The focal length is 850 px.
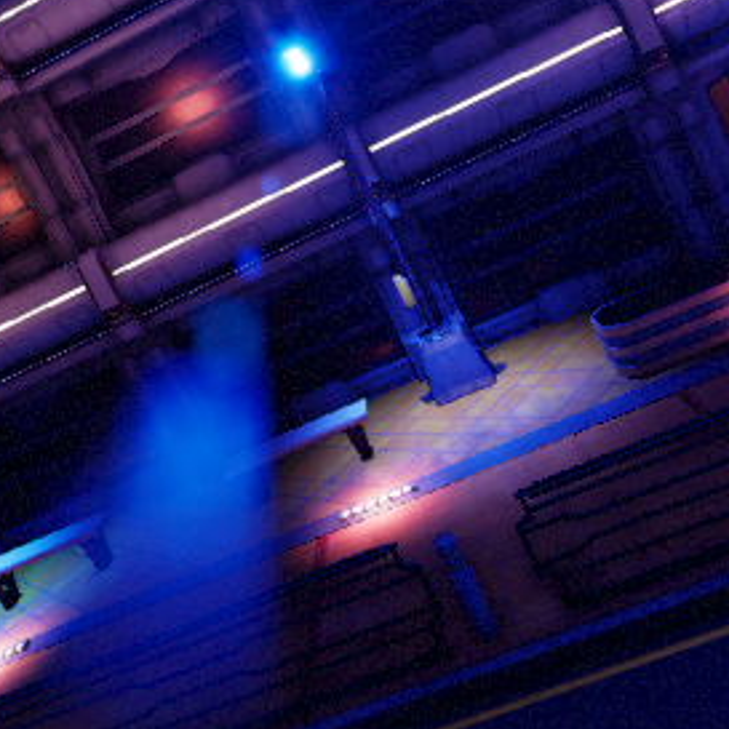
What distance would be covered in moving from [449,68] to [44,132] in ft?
23.6

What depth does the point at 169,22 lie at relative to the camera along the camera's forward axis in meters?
13.9

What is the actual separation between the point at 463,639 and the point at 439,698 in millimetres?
655

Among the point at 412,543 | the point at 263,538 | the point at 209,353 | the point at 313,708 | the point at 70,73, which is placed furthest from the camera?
the point at 209,353

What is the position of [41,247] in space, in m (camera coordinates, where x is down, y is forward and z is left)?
(-2.23, 15.36, 6.10)

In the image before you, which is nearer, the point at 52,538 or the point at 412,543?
the point at 412,543

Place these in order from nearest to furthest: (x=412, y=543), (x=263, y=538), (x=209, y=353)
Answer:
(x=412, y=543)
(x=263, y=538)
(x=209, y=353)

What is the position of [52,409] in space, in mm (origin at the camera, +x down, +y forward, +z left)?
(825, 16520, 6152)

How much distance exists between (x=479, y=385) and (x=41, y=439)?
8551 millimetres

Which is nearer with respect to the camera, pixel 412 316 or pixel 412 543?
pixel 412 543

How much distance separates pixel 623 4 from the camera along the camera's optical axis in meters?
13.0

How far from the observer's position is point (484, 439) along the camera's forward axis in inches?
501

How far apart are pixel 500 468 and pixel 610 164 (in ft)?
21.0

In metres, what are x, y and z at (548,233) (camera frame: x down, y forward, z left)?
(-2.43, 15.49, -3.21)

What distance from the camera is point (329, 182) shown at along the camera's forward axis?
1387 cm

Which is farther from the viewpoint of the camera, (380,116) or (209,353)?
(209,353)

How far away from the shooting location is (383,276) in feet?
50.1

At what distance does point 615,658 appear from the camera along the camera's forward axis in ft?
27.3

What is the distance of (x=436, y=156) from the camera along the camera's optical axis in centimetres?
1392

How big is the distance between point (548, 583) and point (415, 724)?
1.89 meters

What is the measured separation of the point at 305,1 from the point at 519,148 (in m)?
4.35

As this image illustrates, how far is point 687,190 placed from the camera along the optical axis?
14.8 m

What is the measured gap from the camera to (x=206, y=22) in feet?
45.9
